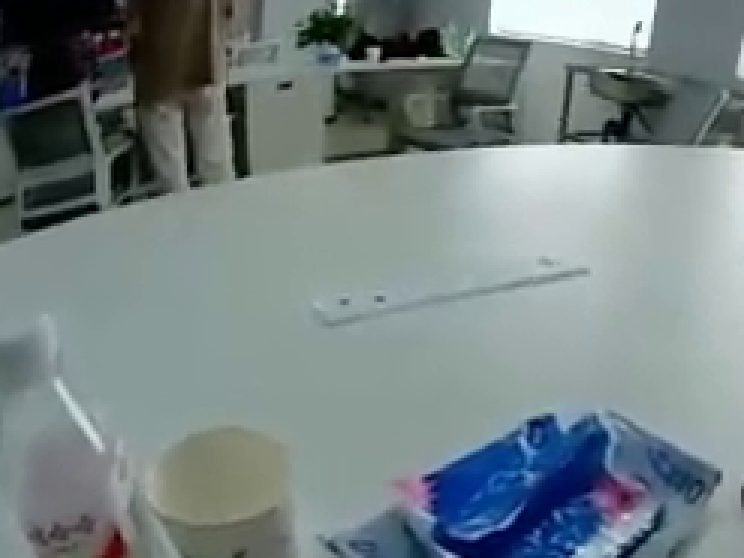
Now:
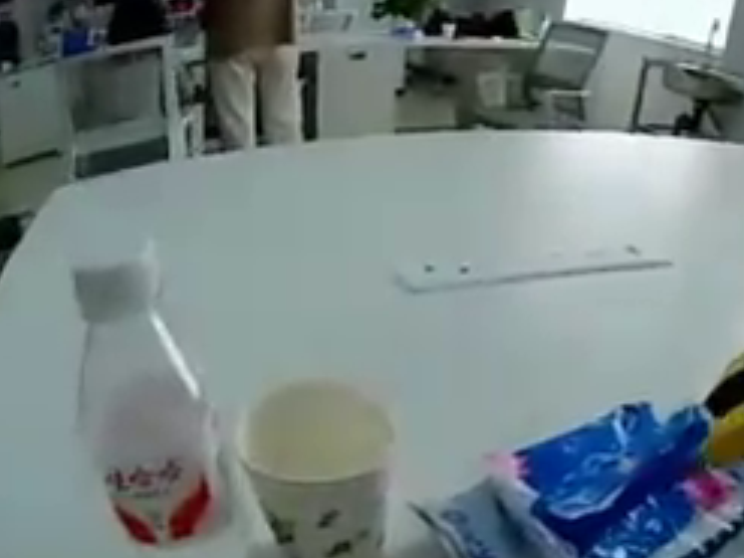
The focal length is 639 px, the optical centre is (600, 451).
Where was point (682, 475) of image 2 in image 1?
[587, 485]
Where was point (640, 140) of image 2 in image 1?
[564, 149]
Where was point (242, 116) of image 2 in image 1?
[173, 156]
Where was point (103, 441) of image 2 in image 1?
[24, 502]
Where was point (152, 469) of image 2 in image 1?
[68, 524]
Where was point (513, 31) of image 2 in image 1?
[437, 50]
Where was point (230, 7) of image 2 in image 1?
[151, 52]
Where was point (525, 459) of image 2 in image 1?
[433, 483]
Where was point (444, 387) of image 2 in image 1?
[358, 418]
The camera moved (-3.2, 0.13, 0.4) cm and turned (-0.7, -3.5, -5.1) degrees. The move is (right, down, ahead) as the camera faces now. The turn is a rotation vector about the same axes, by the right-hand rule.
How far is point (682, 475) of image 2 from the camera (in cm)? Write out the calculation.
Match in image 1: (587, 485)
Lens distortion: small
Corrected for the turn = (587, 485) rotated by (0.7, 3.5, 5.1) degrees = (623, 478)
Disparity in x = 623 - 682 = -59 px
Pixels from centre = 623 - 600 = 23 px
Depth = (focal length · move right - pixels from centre · move ahead) / disparity = (639 · (-3.2) - 23 · 0.4) / (-59) = (-2044.8 - 9.2) / (-59) = -2054 / (-59) = 34.8 cm
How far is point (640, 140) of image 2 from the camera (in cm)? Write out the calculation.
Match in image 1: (564, 149)
Lens distortion: too large to triangulate
Depth by eye ≈ 115.4 cm
